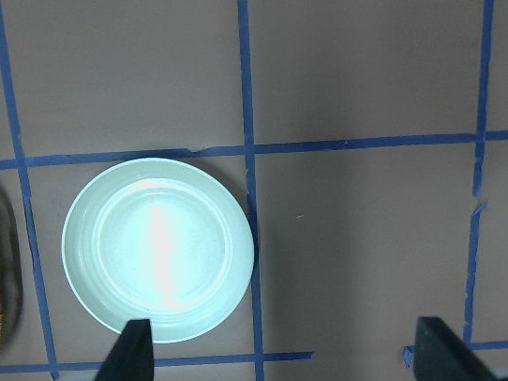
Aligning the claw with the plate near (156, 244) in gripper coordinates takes 4.7 in left and 1.9 in down.
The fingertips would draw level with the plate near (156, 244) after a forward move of 12.0 in.
